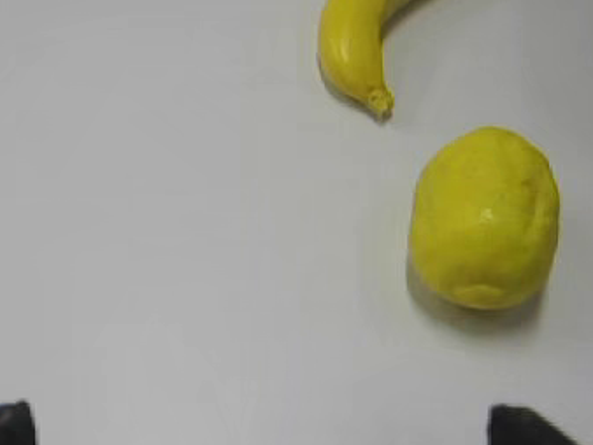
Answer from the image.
- farther from viewpoint the point at column 148, row 281 vs the point at column 214, row 60: point at column 214, row 60
- the point at column 557, row 328 z distance from camera (centimetres): 37.0
- the point at column 502, row 312 distance from viewpoint (centimetres): 37.4
- range to the point at column 258, row 156 (centimetres): 43.6
- the point at column 151, row 230 z distance from camera (centimetres): 40.7
